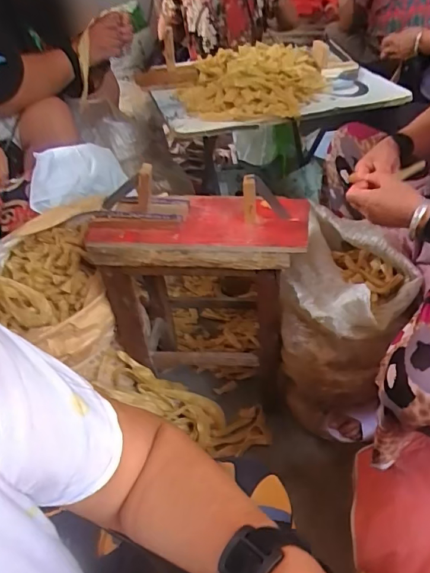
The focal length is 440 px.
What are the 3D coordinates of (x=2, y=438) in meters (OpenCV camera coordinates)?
(-0.118, 0.086, 0.250)

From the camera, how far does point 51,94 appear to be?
3.578ft

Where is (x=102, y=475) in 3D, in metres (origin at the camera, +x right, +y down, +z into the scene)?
(-0.079, 0.135, 0.307)

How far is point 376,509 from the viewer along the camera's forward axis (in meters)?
0.63

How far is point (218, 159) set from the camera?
1631mm

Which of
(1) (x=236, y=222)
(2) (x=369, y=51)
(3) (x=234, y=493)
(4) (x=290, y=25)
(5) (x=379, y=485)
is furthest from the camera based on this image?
(4) (x=290, y=25)

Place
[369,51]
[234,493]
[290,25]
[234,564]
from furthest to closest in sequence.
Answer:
[290,25]
[369,51]
[234,493]
[234,564]

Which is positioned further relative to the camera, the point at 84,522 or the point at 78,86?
the point at 78,86

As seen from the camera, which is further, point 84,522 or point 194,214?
point 194,214

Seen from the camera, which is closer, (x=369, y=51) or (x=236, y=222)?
(x=236, y=222)

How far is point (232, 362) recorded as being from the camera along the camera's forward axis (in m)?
0.88

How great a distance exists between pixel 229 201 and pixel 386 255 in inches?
12.32

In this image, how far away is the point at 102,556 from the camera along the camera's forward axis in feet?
1.20

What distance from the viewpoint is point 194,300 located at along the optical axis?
3.405 ft

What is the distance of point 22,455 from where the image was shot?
26.1 centimetres

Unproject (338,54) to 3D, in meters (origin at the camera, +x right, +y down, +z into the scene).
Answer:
(0.346, -0.621, 1.297)

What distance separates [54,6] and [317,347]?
35.23 inches

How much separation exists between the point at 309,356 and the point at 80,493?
554 millimetres

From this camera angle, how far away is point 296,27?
1799mm

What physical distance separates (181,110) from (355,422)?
794 mm

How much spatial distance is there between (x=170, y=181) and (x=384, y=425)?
3.018 feet

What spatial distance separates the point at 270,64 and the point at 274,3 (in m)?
0.65

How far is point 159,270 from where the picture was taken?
76.4 cm
